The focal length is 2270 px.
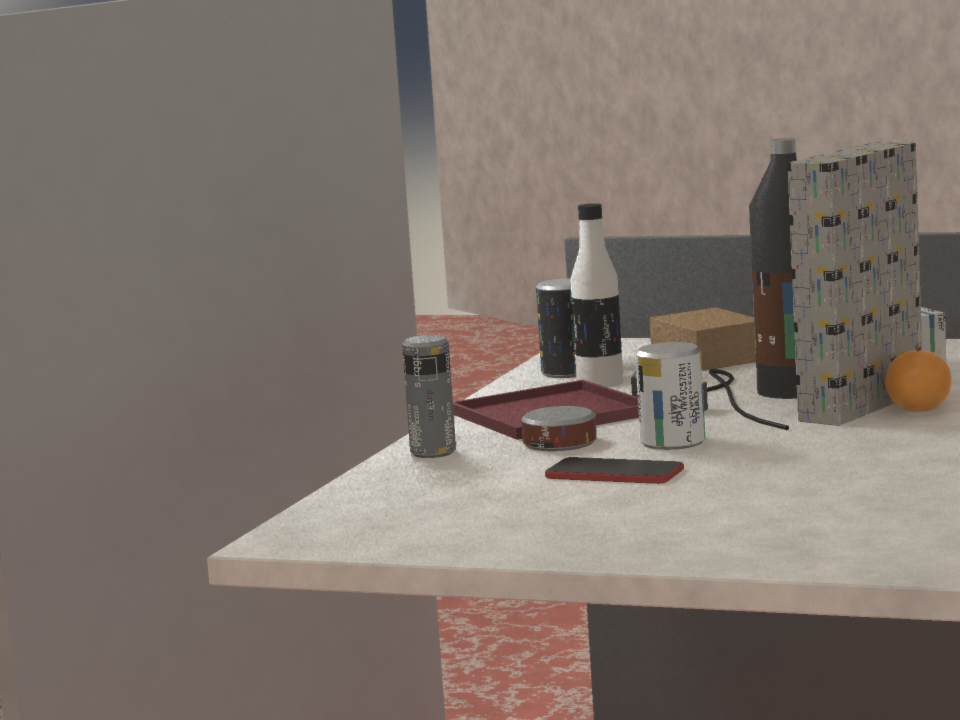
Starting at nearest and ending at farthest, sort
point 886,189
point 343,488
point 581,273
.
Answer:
point 343,488, point 886,189, point 581,273

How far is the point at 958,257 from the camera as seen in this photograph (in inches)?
121.20

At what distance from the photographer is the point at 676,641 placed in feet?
10.968

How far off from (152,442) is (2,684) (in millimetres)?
372

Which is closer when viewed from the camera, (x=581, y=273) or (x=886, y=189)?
(x=886, y=189)

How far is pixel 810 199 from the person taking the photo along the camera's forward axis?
8.416ft

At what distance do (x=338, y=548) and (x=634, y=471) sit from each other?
1.194 ft

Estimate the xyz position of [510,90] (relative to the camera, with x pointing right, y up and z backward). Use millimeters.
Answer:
(98, 869, -7312)

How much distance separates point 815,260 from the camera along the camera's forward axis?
8.454ft

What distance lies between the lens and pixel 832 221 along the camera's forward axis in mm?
2555

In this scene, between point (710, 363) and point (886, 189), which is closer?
point (886, 189)

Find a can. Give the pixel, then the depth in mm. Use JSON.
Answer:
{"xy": [559, 428], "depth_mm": 2563}

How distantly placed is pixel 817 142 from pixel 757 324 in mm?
3403

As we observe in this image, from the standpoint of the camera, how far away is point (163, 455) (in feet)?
8.628

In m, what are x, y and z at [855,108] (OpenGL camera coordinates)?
(0.982, 0.658, -5.930)

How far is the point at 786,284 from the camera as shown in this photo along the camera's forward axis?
2.728m

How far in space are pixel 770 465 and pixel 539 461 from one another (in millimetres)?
262

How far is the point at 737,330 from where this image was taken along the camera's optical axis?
2.963m
